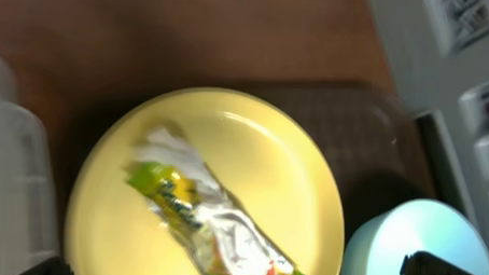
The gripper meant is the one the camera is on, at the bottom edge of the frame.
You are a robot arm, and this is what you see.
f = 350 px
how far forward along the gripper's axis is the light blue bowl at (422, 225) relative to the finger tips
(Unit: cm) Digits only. 15.7
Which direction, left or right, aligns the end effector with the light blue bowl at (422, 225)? right
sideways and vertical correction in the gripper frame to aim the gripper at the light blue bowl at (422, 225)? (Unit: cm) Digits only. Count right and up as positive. (15.3, -10.8)
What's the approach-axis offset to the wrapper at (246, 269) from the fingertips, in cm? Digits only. 9.0
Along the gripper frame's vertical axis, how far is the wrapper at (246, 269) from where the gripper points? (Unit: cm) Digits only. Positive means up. -8.8
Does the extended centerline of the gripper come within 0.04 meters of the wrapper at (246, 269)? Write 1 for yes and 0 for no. 0
